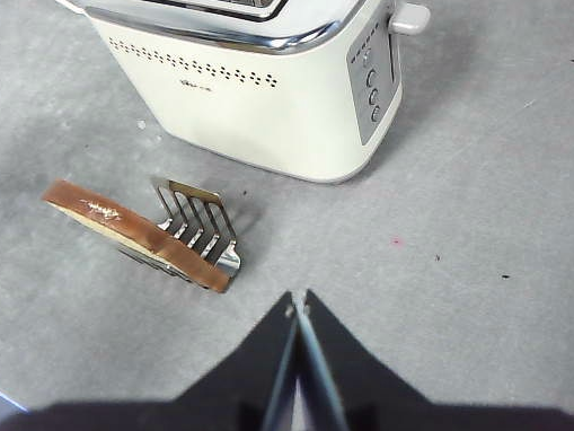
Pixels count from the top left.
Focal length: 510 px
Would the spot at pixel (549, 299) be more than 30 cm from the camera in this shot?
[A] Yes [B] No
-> A
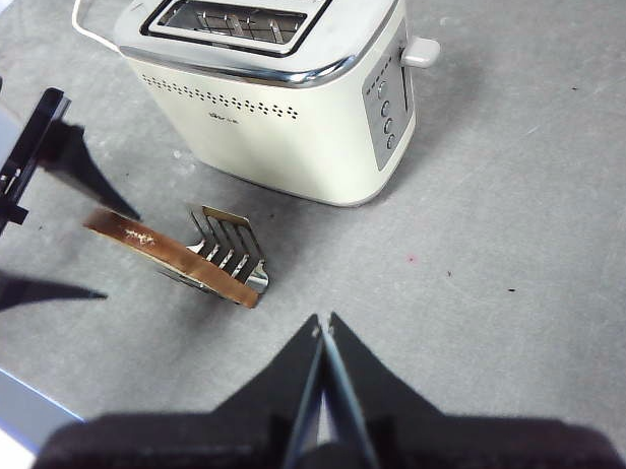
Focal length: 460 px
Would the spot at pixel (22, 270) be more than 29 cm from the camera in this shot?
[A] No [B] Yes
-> B
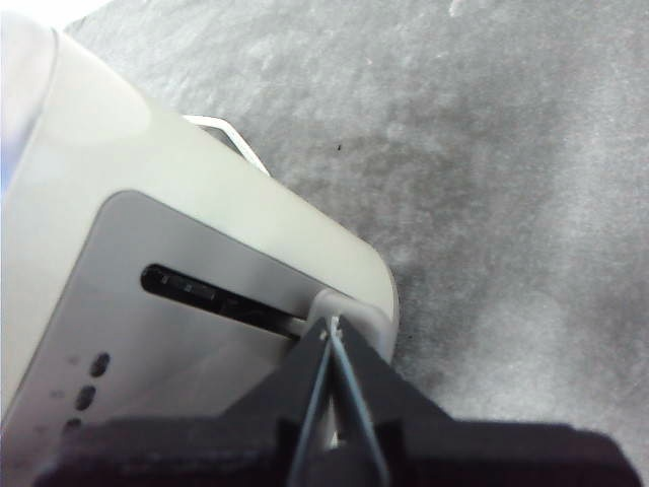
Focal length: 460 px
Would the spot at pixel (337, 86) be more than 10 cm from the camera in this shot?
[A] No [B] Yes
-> B
